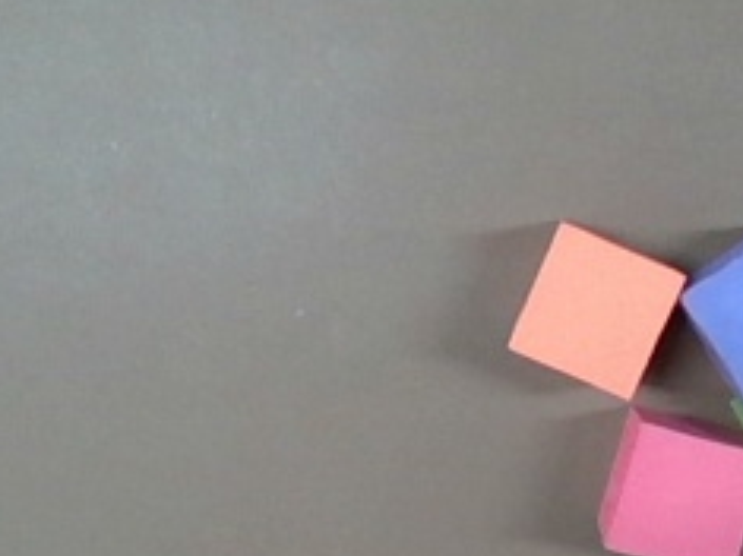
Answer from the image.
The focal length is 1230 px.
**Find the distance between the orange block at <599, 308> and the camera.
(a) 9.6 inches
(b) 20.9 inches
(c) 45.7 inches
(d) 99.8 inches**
(b)

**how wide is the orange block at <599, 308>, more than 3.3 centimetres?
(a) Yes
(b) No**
(a)

